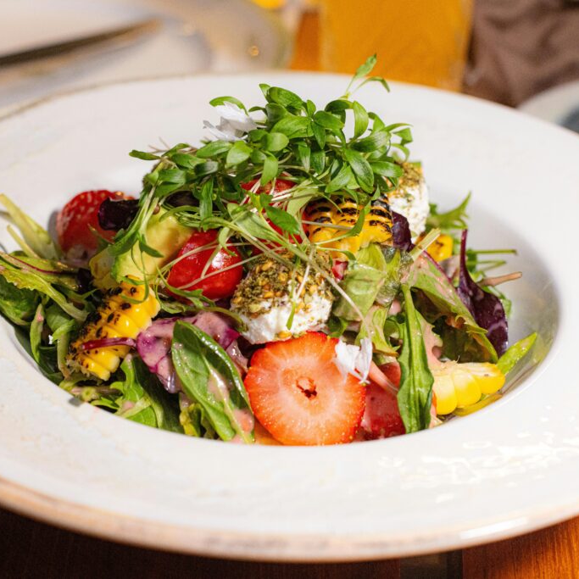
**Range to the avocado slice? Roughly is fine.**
35 cm

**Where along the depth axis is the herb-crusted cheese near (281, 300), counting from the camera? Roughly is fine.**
34 cm

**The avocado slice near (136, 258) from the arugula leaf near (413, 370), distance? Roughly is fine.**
9 cm

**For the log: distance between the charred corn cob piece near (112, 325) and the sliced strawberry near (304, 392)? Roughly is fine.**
6 cm

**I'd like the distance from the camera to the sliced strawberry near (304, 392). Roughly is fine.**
34 cm

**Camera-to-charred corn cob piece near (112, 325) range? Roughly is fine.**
35 cm

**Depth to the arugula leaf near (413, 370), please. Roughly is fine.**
35 cm

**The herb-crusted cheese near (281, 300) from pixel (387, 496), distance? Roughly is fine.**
8 cm

